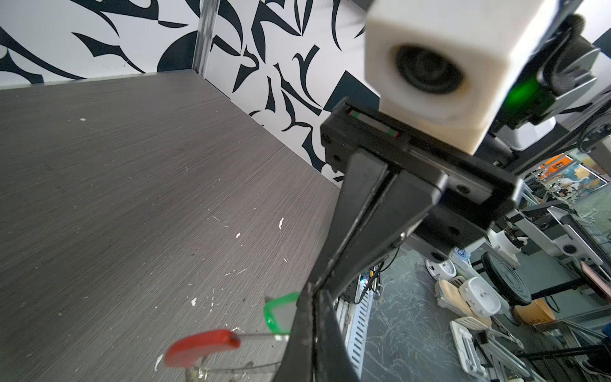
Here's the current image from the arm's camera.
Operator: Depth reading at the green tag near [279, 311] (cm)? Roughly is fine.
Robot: It's 9 cm away.
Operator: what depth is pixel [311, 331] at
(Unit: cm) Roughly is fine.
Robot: I'd say 7 cm.
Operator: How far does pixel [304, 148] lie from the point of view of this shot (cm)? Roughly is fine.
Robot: Depth: 82 cm.
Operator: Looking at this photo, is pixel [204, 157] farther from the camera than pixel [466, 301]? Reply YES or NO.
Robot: NO.
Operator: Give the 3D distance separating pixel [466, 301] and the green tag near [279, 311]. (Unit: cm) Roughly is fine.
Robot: Approximately 76 cm.
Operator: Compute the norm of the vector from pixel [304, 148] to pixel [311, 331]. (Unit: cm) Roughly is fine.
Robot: Close to 77 cm.
